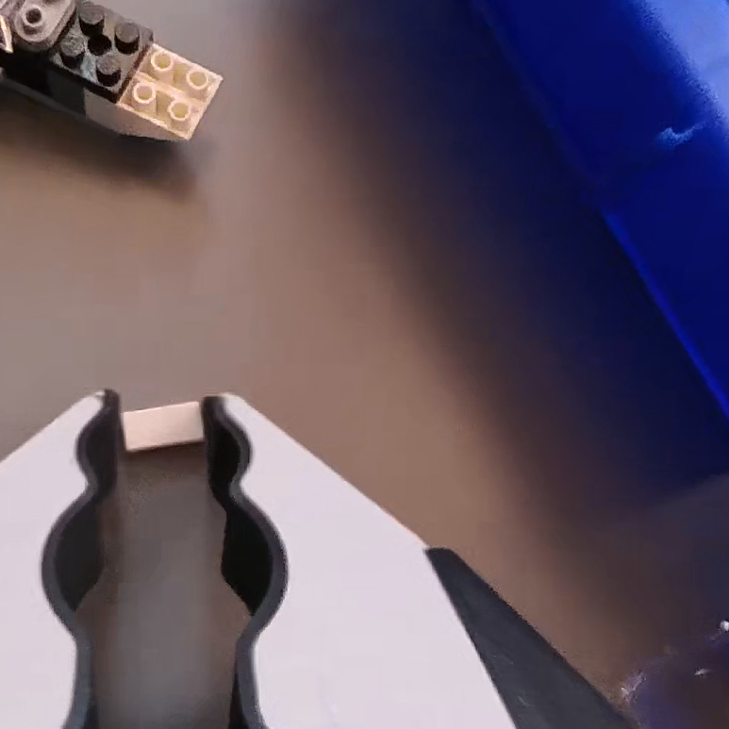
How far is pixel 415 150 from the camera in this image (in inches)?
7.21

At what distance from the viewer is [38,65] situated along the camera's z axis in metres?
0.15

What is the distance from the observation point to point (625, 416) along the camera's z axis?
17.5 cm

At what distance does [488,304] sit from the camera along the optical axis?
176 mm

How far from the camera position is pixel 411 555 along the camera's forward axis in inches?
3.84

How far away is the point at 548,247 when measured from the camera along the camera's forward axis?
183 mm

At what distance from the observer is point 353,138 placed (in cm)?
18.1

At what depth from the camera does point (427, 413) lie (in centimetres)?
16.5

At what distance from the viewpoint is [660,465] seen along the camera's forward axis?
6.83 inches
